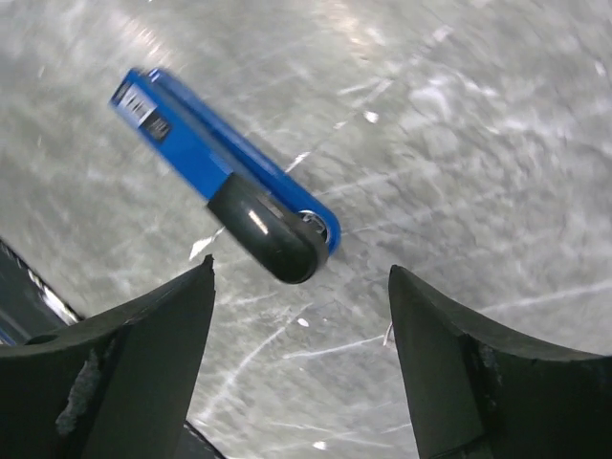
the point at [255, 181] distance from viewpoint:
19.4 centimetres
camera-to-point at [135, 374] distance:
8.6 centimetres
camera depth of the point at [506, 98]:
20.6 centimetres
the point at [68, 266] depth from viewpoint:
27.3 centimetres
the point at [133, 87] camera distance:
19.6 centimetres
